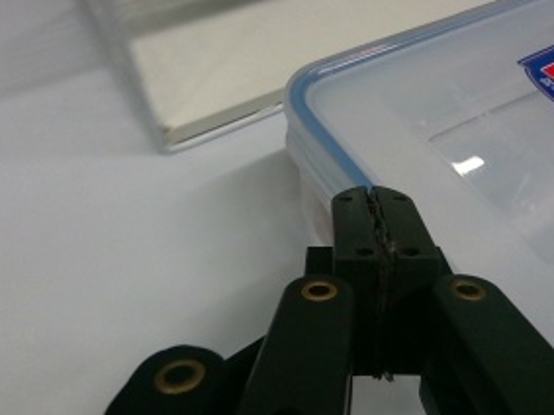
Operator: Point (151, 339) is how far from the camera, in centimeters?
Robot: Roughly 16.2 centimeters
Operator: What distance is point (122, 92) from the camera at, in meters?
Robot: Roughly 0.242 meters
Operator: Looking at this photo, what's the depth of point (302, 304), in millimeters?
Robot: Roughly 70 millimeters
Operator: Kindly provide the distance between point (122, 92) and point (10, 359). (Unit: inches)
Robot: Roughly 5.6 inches
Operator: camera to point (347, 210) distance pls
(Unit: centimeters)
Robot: Roughly 9.6 centimeters
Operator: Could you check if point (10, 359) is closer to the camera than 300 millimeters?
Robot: Yes
